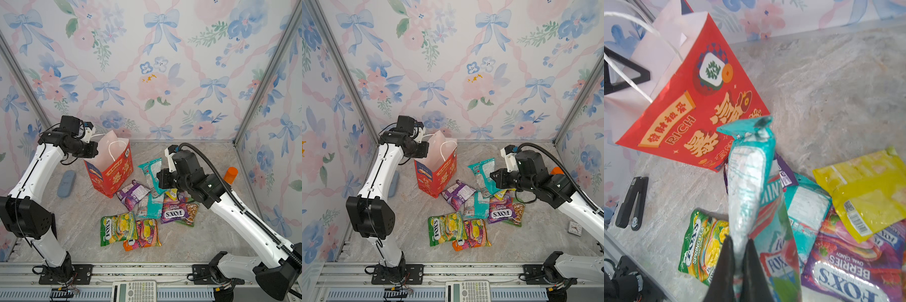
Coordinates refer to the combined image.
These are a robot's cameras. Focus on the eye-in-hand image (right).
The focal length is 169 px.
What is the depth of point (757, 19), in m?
0.52
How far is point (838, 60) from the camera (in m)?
0.41
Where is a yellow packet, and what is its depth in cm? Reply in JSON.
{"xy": [877, 190], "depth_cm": 25.1}
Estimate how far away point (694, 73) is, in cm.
23.3
